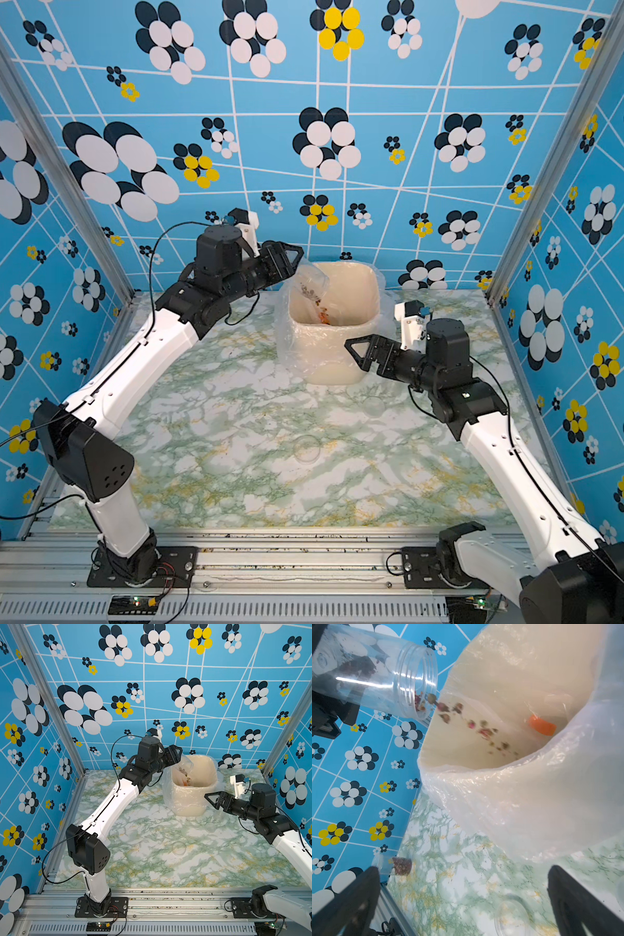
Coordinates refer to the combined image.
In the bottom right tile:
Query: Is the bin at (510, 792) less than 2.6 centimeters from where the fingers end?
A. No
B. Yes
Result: A
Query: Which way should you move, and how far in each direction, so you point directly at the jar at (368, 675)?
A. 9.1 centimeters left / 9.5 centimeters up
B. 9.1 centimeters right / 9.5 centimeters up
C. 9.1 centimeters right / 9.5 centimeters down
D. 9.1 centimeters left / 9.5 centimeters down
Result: A
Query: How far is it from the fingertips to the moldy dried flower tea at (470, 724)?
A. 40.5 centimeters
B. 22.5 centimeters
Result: B
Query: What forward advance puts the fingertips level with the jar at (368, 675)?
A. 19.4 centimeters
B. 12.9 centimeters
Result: B
